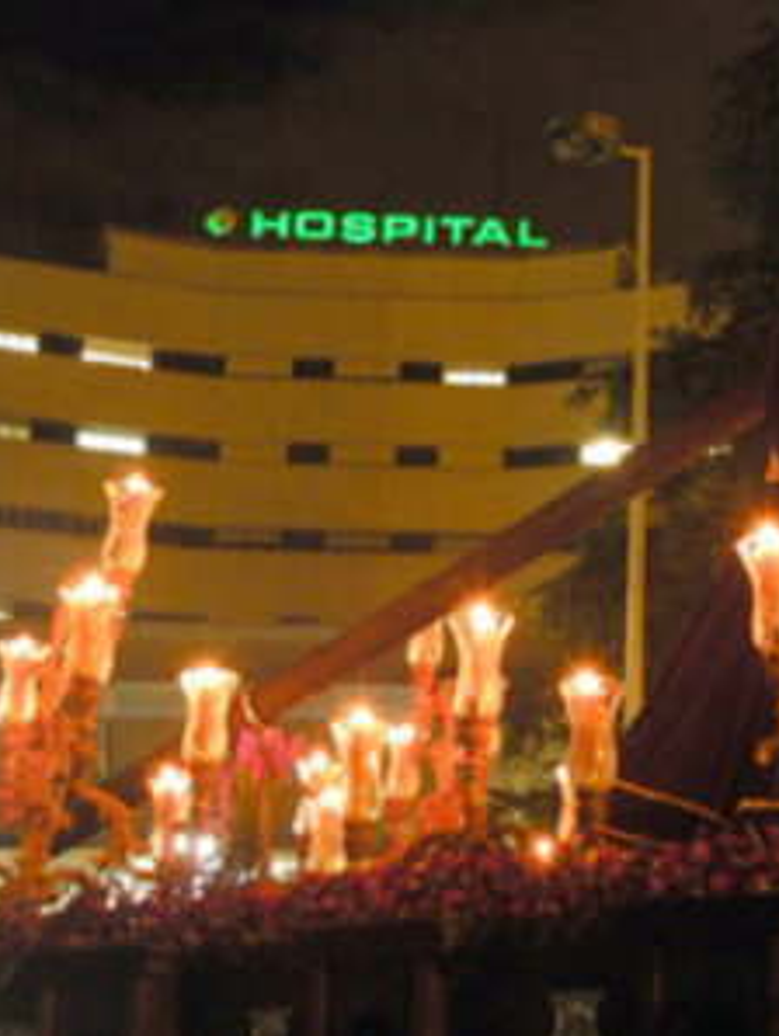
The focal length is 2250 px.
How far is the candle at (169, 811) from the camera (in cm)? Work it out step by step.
Endpoints: (166, 761), (171, 859)
True size ≈ 31.1 cm
Size in the image = √((171 − 166)² + (859 − 761)²) = 98 px
Depth = focal length × true size / size in the image = 2250 × 31.1 / 98 = 714.0 cm
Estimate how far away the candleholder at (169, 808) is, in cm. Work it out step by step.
Endpoints: (165, 761), (170, 867)
True size ≈ 33.8 cm
Size in the image = √((170 − 165)² + (867 − 761)²) = 106 px
Depth = focal length × true size / size in the image = 2250 × 33.8 / 106 = 717.5 cm
